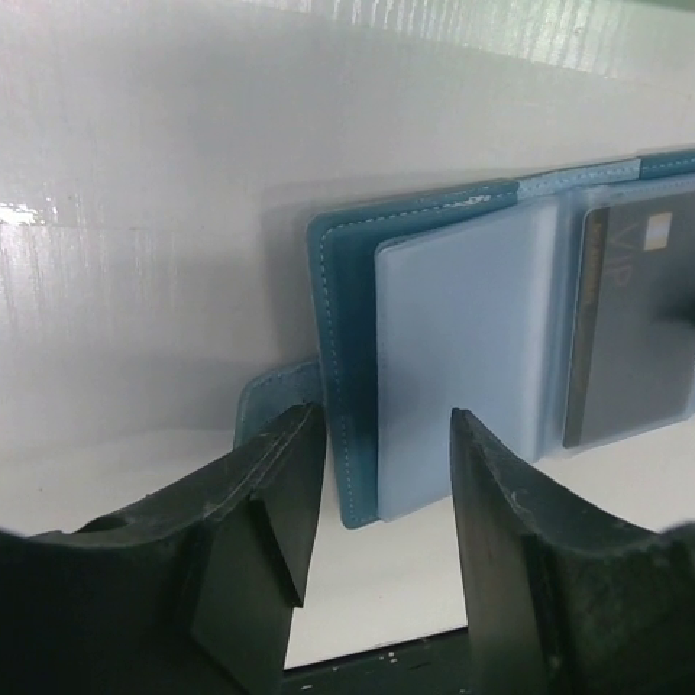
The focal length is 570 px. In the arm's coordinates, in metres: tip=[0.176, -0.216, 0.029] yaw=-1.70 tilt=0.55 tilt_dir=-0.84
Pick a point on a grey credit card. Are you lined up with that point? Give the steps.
Grey credit card: pixel (650, 252)
Going straight down, the gripper lands at: (376, 403)
Offset right in the image ≈ 0.091 m
Offset up in the image ≈ 0.031 m
Image right, in the arm's axes = (cos(yaw), sin(yaw)) = (cos(-1.70), sin(-1.70)) = (-0.129, -0.992)
Image up, in the arm's axes = (-sin(yaw), cos(yaw)) = (0.992, -0.129)
Move = offset right × image right + offset up × image up = 0.091 × (-0.129, -0.992) + 0.031 × (0.992, -0.129) = (0.019, -0.094) m
Goal = tip + move = (0.176, -0.216) + (0.019, -0.094) = (0.195, -0.310) m
Distance to move = √(0.019² + (-0.094)²) = 0.096 m
Lined up (within 0.02 m)? 0.096 ≥ 0.02, so no
